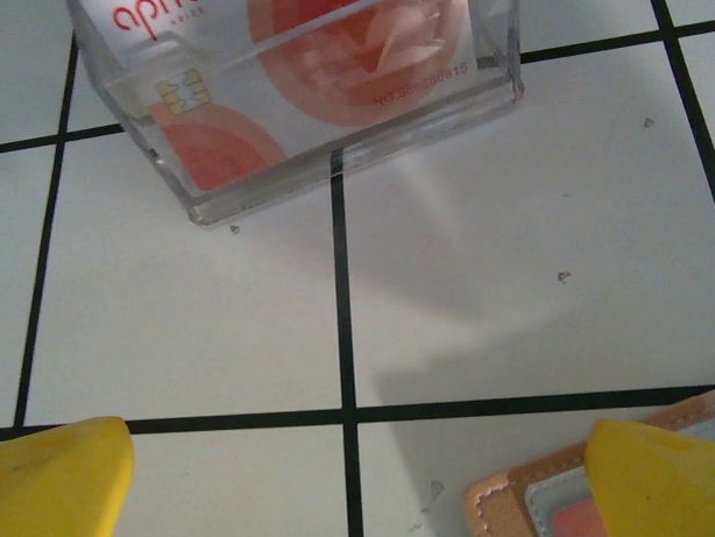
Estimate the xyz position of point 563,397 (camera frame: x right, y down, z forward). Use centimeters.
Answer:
(5.0, 3.1, 11.1)

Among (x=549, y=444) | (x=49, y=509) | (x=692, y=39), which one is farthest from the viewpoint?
(x=692, y=39)

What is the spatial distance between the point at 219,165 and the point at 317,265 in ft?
0.129

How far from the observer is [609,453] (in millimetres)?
88

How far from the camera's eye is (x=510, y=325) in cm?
11.8

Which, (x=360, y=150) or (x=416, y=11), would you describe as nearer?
(x=416, y=11)

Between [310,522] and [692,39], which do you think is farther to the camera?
[692,39]

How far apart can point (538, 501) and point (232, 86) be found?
0.409 feet

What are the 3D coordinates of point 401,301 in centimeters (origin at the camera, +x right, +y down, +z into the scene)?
(1.2, 0.9, 12.4)

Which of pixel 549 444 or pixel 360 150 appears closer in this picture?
pixel 549 444

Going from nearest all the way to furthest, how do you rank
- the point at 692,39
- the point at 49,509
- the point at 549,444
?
1. the point at 49,509
2. the point at 549,444
3. the point at 692,39

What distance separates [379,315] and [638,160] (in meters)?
0.082

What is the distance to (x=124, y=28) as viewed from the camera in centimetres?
10.6

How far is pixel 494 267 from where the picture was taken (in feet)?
0.403

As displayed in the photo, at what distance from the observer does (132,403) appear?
0.129m

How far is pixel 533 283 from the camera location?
0.393 ft

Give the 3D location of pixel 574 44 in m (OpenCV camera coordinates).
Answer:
(0.065, -0.067, 0.138)

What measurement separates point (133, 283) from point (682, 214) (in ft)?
0.509

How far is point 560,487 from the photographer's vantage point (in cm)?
10.5

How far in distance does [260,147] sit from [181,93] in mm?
24

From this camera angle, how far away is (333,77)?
0.394 ft

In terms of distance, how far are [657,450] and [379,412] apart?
6.1cm

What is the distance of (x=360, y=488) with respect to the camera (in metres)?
0.113
